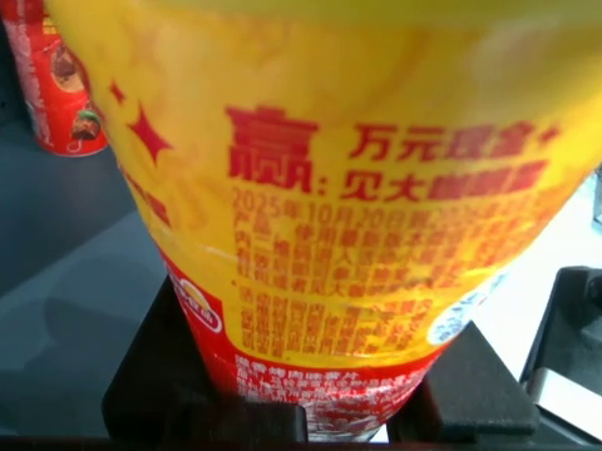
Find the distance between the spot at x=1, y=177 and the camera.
About 299 mm.
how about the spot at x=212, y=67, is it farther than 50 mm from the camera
no
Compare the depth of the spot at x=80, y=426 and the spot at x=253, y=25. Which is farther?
I'd go with the spot at x=80, y=426.
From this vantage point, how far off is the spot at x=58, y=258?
I'd say 274 mm.
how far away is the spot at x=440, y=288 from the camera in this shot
That's 50 mm.
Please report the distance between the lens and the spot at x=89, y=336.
Maybe 248 mm.
